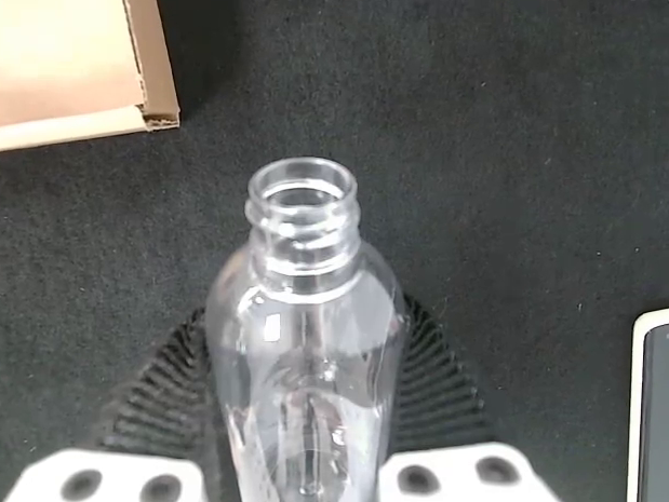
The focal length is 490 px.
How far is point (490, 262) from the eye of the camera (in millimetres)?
225

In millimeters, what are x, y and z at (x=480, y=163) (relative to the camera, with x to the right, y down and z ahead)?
(63, -38, 212)

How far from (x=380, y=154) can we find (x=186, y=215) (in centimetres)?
8.7

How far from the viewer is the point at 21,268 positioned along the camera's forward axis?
0.209m

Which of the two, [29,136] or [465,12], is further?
[465,12]

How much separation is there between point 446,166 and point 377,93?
4.3 centimetres

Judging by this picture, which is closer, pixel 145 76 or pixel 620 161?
pixel 145 76

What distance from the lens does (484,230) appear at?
221 mm

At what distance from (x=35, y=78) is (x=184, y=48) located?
58 millimetres

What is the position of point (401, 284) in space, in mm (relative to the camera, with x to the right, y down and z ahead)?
(30, 15, 223)

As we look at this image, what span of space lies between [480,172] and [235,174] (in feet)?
0.345

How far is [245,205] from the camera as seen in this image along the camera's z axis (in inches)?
8.22

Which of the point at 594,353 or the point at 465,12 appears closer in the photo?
the point at 465,12

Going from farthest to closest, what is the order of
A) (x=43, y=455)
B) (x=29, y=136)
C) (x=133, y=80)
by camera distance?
(x=43, y=455) → (x=133, y=80) → (x=29, y=136)

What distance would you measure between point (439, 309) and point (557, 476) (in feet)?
0.389

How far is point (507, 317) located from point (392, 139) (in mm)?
101

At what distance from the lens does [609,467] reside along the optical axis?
26.2 cm

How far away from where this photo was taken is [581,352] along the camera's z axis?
0.795 ft

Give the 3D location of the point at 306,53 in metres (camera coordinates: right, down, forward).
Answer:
(-0.011, -0.078, 0.194)

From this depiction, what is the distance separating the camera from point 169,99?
17.9 centimetres

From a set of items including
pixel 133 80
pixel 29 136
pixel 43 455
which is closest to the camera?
pixel 29 136

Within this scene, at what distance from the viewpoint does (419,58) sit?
0.198 metres

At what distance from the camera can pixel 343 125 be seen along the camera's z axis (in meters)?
0.203
